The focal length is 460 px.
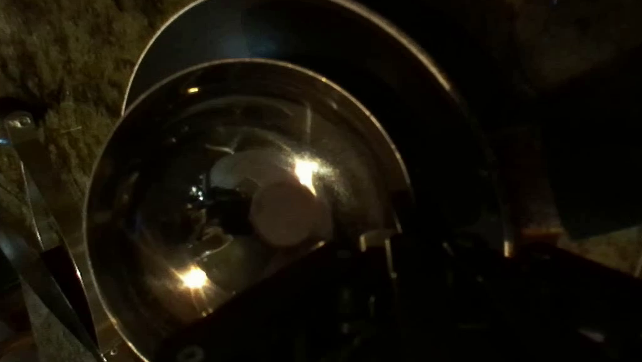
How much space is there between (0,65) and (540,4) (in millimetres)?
383

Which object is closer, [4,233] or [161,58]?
[161,58]

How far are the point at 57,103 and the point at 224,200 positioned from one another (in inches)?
8.04

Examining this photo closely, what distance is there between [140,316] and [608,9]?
21.2 centimetres

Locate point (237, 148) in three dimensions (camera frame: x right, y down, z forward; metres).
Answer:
(-0.038, -0.014, 0.205)

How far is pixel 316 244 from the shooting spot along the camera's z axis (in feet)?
0.692

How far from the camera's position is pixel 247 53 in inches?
8.15

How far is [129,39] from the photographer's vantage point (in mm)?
279

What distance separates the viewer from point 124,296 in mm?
193

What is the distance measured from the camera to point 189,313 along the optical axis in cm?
20.1

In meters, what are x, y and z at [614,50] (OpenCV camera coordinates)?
(0.102, -0.045, 0.158)

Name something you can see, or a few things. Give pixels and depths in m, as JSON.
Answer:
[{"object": "dark pan", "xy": [270, 26], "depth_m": 0.194}, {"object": "small shiny steel bowl", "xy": [189, 135], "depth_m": 0.201}]

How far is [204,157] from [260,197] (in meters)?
0.031

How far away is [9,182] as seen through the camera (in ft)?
1.329

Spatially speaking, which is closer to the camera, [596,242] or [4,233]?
[596,242]

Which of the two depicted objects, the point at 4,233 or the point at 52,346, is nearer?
the point at 4,233

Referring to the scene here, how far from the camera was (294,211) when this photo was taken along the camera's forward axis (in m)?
0.211

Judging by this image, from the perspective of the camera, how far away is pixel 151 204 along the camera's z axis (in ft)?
0.671
